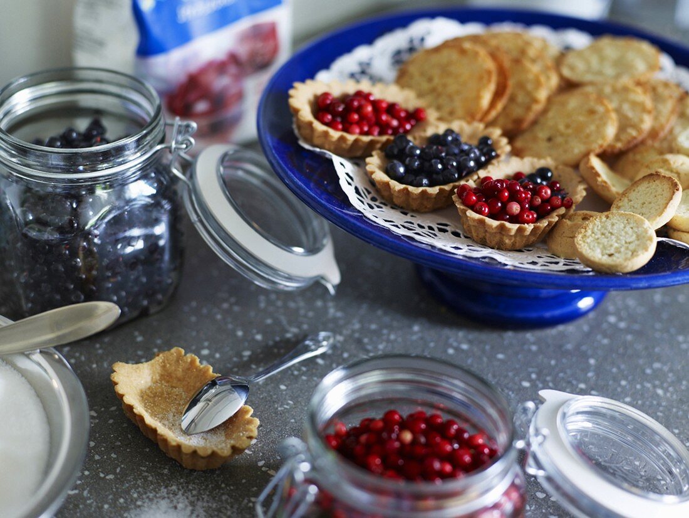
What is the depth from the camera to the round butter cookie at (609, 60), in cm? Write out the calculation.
Edges: (559, 63), (660, 56)
Physical size across the line of sight: about 7.0 cm
Apparent size = sqrt((660 - 559)^2 + (63 - 56)^2) = 101 px
Focal length: about 1230 px
Distance from the camera = focal length * physical size / apparent size = 1230 * 7.0 / 101 = 85.2 cm
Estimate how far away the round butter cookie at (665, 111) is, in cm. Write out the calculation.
Edges: (658, 78), (655, 143)
Physical size across the line of sight: about 4.2 cm
Apparent size = sqrt((658 - 655)^2 + (143 - 78)^2) = 65 px
Distance from the camera = focal length * physical size / apparent size = 1230 * 4.2 / 65 = 79.5 cm
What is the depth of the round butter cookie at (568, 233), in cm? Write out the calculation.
Edges: (582, 210), (558, 257)
Physical size across the line of sight: about 3.0 cm
Apparent size = sqrt((582 - 558)^2 + (257 - 210)^2) = 53 px
Distance from the camera = focal length * physical size / apparent size = 1230 * 3.0 / 53 = 69.6 cm
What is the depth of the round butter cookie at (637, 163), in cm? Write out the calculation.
Edges: (621, 176), (653, 145)
Physical size across the line of sight: about 2.8 cm
Apparent size = sqrt((653 - 621)^2 + (176 - 145)^2) = 45 px
Distance from the camera = focal length * physical size / apparent size = 1230 * 2.8 / 45 = 76.5 cm
